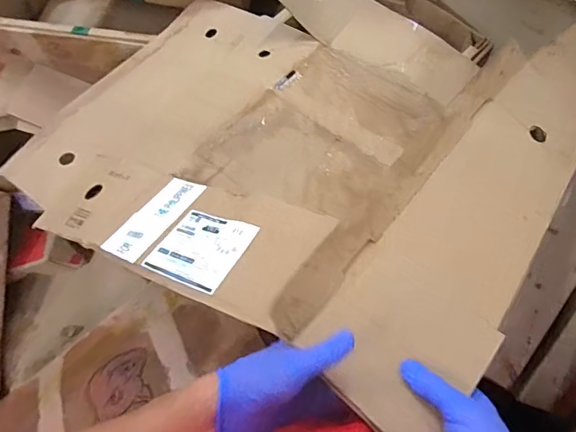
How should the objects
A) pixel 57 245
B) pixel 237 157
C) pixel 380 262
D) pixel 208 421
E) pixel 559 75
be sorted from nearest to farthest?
pixel 208 421, pixel 380 262, pixel 559 75, pixel 237 157, pixel 57 245

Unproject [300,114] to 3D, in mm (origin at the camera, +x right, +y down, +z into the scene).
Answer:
(24, -187, 848)

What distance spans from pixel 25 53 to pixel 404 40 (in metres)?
0.93

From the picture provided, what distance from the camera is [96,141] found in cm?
92.7

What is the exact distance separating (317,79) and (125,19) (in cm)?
73.3

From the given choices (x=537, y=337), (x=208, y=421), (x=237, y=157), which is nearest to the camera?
(x=208, y=421)

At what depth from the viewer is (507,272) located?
0.55m

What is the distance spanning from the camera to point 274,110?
85.7 centimetres

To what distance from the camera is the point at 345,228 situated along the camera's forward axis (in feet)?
1.79

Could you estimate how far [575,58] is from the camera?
26.64 inches

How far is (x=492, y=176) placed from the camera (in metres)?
0.63

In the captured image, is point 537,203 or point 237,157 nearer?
point 537,203

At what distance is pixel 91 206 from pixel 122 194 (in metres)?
0.05

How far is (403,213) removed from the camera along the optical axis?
58.3 cm

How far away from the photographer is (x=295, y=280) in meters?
0.50

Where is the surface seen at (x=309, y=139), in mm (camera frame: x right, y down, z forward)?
(40, -137, 831)

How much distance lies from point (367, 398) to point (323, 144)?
1.538 ft

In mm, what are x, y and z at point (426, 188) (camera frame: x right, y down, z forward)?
(182, -36, 602)

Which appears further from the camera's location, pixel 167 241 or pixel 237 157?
pixel 237 157

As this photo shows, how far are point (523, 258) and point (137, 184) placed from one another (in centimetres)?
58.8

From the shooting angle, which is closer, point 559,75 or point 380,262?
point 380,262

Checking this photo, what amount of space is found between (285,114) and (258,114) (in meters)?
0.05

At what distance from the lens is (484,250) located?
0.57 m
